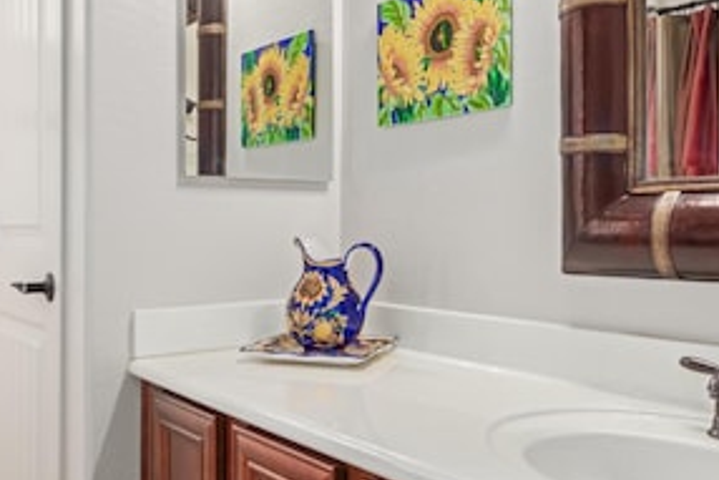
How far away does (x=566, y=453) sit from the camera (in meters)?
1.10

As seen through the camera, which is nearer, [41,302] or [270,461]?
[270,461]

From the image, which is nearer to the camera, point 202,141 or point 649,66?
point 649,66

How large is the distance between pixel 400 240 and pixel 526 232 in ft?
1.24

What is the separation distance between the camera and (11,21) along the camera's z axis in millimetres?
2011

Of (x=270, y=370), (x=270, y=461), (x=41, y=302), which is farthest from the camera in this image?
(x=41, y=302)

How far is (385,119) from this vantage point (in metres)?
1.81

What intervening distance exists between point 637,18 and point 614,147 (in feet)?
0.74

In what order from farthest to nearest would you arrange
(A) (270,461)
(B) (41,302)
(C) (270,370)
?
(B) (41,302) → (C) (270,370) → (A) (270,461)

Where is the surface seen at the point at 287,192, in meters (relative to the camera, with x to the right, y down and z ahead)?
(-0.19, -0.12, 1.88)

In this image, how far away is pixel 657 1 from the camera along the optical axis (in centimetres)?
128

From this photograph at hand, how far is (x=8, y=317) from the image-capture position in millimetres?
2070

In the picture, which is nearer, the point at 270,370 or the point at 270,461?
the point at 270,461

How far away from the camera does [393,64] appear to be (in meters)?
1.78

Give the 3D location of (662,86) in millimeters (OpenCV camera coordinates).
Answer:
(516, -263, 1270)

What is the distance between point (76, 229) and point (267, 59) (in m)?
0.63

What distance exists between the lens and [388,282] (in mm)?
1835

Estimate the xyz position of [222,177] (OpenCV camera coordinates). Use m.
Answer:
(-0.33, -0.15, 1.77)

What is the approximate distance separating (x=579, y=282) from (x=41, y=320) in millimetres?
1275

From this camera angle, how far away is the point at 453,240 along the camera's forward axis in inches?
65.6

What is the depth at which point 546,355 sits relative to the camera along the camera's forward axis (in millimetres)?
1437

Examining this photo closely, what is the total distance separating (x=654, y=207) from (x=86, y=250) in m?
1.13

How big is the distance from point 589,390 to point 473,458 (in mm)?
482
